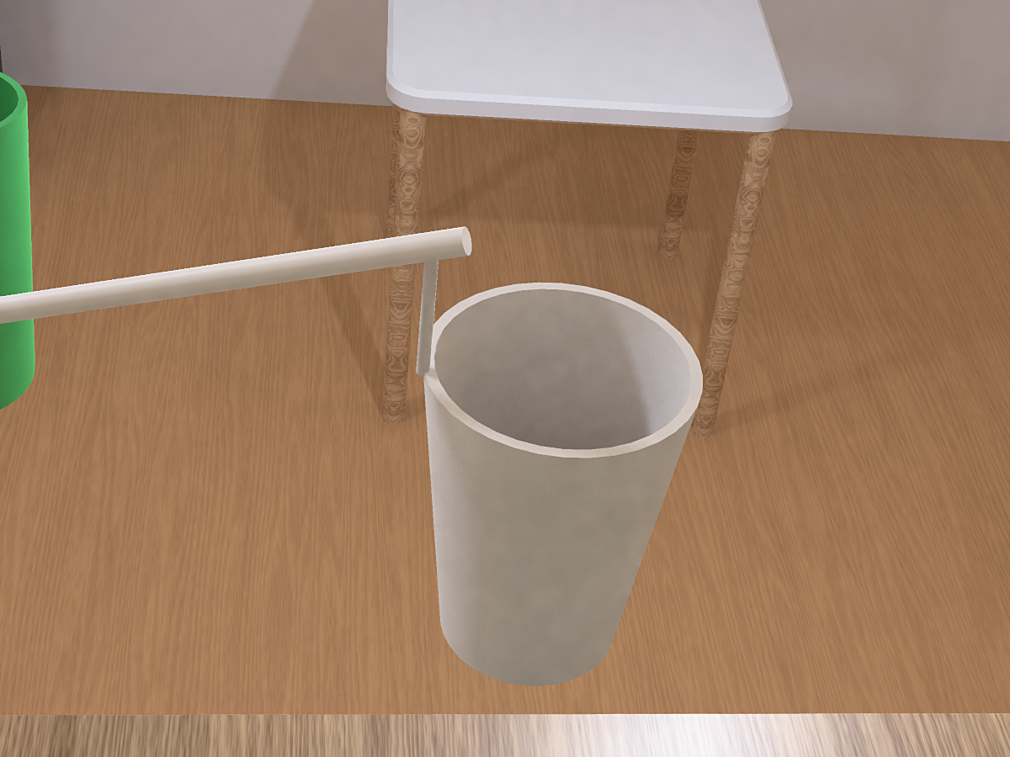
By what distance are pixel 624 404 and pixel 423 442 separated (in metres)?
1.669

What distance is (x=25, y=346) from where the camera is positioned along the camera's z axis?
0.690 m

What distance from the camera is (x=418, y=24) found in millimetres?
2000

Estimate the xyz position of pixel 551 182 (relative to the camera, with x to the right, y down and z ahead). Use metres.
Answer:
(0.068, -0.286, 2.630)

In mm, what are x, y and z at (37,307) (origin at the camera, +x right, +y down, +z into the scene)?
(-118, -18, 454)

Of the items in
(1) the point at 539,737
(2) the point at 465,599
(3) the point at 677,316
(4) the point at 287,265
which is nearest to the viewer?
(4) the point at 287,265

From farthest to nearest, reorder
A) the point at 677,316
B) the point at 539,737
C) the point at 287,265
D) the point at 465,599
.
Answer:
the point at 677,316
the point at 539,737
the point at 465,599
the point at 287,265

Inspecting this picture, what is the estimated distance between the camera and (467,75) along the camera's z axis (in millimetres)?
1920

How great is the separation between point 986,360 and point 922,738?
153.1 cm

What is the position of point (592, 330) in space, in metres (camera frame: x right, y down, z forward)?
(0.023, -0.013, 0.483)

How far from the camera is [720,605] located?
1.981m

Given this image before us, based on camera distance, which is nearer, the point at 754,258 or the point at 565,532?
the point at 565,532

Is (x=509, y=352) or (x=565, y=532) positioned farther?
(x=509, y=352)

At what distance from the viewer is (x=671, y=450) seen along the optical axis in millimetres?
442

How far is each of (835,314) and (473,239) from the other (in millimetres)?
506

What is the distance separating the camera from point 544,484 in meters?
0.433

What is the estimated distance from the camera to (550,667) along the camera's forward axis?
1.594ft

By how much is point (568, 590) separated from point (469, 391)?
0.061 metres

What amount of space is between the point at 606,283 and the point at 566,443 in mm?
1948

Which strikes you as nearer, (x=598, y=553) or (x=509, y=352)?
(x=598, y=553)

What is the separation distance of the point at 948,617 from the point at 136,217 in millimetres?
1205

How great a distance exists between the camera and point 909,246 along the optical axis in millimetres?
2582

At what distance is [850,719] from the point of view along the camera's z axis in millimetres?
931
